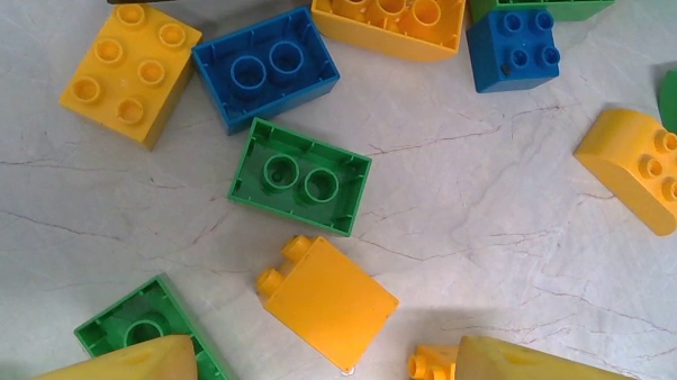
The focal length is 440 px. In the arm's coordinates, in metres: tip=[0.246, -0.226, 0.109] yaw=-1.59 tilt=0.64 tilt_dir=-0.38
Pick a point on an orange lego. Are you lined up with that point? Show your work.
Orange lego: at (330, 299)
Spot straight below the gripper: (281, 321)
Gap right in the picture ≈ 0.017 m
Gap up in the picture ≈ 0.007 m
Picture right, in the arm's axes = (cos(yaw), sin(yaw)) = (cos(-1.59), sin(-1.59)) = (-0.019, -1.000)
Picture up, in the arm's axes = (-sin(yaw), cos(yaw)) = (1.000, -0.019)
Move = gap right · picture right + gap up · picture up = 0.017 · (-0.019, -1.000) + 0.007 · (1.000, -0.019) = (0.007, -0.017) m
New position = tip + move = (0.246, -0.226) + (0.007, -0.017) = (0.253, -0.243) m
Distance to move = √(0.007² + (-0.017)²) = 0.018 m
Lined up (within 0.02 m)? 0.018 < 0.02, so yes
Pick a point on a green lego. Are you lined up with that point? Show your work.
Green lego: at (208, 374)
Spot straight below the gripper: (281, 321)
Gap right in the picture ≈ -0.024 m
Gap up in the picture ≈ -0.019 m
Picture right, in the arm's axes = (cos(yaw), sin(yaw)) = (cos(-1.59), sin(-1.59)) = (-0.019, -1.000)
Picture up, in the arm's axes = (-sin(yaw), cos(yaw)) = (1.000, -0.019)
Move = gap right · picture right + gap up · picture up = -0.024 · (-0.019, -1.000) + (-0.019) · (1.000, -0.019) = (-0.019, 0.024) m
New position = tip + move = (0.246, -0.226) + (-0.019, 0.024) = (0.227, -0.202) m
Distance to move = √((-0.019)² + 0.024²) = 0.031 m
Lined up (within 0.02 m)? 0.031 ≥ 0.02, so no
